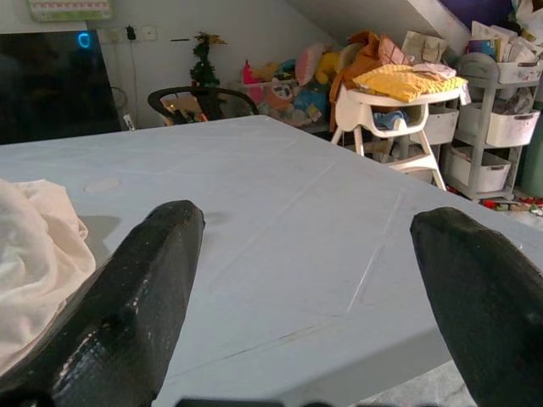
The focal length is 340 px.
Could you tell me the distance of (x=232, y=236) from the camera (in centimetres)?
35.8

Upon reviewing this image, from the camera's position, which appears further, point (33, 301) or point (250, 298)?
point (250, 298)

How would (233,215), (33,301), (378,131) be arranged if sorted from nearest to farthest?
1. (33,301)
2. (233,215)
3. (378,131)

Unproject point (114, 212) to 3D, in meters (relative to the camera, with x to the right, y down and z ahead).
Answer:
(-0.191, 0.014, 0.426)

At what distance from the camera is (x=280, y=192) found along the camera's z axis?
0.453 meters

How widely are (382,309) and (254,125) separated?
66.7 centimetres

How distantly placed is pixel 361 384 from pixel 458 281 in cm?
18.1

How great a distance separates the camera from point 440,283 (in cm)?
8.7

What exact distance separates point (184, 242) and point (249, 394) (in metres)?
0.156

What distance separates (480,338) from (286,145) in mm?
608

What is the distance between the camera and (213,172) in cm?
54.0

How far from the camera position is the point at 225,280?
0.295 metres

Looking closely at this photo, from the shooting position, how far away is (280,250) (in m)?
0.332

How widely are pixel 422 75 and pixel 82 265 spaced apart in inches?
56.87

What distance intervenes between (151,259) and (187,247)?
0.021m

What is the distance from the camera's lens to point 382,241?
33.6 centimetres

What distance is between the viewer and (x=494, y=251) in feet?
0.234

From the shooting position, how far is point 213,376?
0.701ft

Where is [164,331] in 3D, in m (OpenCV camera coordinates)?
(-0.022, 0.027, 0.072)

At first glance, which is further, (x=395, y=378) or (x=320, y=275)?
(x=320, y=275)

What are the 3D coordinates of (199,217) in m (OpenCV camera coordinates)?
(-0.021, 0.005, 0.104)

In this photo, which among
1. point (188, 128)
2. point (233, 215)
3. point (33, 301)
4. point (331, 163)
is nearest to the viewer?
point (33, 301)

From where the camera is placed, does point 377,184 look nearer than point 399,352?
No
